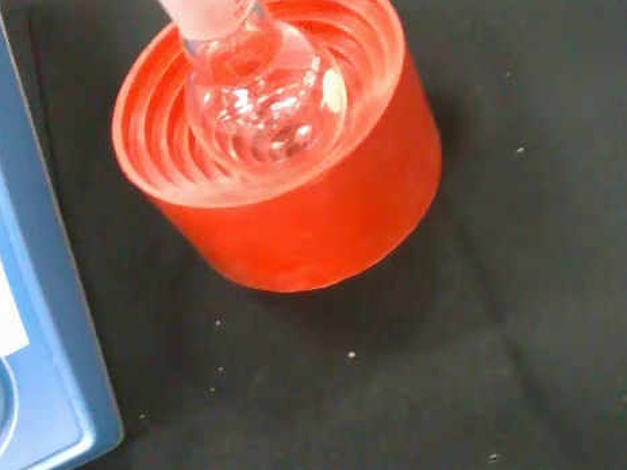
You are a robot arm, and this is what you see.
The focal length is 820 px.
Q: quick q: the spot at pixel 81,134 farther from cam than the flask at 257,77?
[A] Yes
[B] No
A: [A] Yes
Q: What distance separates the spot at pixel 266,296 from the camera?
[A] 26 millimetres
[B] 123 millimetres
[C] 56 millimetres
[D] 269 millimetres
A: [D] 269 millimetres
Q: Where along the depth axis is the spot at pixel 389,203, counting from the camera?
[A] 248 millimetres
[B] 118 millimetres
A: [A] 248 millimetres
Q: Please give distance of the spot at pixel 422,276 from the flask at 257,77.
[A] 77 millimetres
[B] 38 millimetres
[C] 160 millimetres
[D] 330 millimetres
A: [A] 77 millimetres
